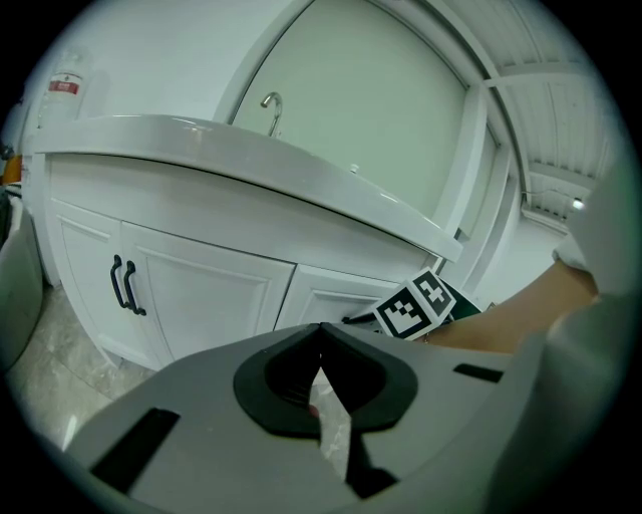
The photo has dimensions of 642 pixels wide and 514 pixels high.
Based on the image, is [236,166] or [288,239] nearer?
[236,166]

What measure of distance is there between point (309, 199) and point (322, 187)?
1.9cm

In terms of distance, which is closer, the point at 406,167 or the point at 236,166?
the point at 236,166

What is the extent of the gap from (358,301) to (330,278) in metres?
0.094

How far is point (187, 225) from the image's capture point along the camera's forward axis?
0.162 m

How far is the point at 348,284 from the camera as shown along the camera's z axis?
260 millimetres

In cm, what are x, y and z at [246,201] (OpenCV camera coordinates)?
(-9.0, -6.7, 17.3)

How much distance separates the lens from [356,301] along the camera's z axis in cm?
28.9

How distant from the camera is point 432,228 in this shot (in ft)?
0.734

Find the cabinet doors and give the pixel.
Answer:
[171,290]

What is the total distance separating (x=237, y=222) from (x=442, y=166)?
145.3cm

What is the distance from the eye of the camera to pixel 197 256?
0.182 metres

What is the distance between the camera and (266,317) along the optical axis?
0.841ft

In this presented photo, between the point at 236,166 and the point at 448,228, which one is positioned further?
the point at 448,228

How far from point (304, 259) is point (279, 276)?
0.047 metres

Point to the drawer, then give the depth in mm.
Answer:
[325,302], 268 mm

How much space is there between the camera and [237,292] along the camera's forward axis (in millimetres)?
222

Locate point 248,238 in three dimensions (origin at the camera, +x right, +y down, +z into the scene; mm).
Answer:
(-95, -22, 193)

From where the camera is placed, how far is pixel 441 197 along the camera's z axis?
997 mm
